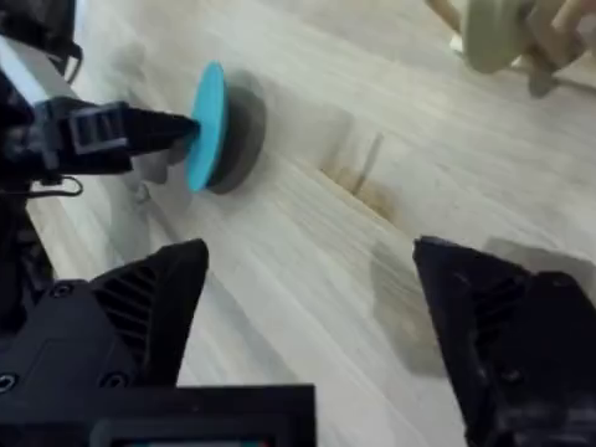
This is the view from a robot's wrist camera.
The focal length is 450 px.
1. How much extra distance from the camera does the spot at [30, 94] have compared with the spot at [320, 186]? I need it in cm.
9
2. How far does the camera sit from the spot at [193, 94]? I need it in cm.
46
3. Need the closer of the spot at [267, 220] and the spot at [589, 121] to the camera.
spot at [589, 121]
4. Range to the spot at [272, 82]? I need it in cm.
38
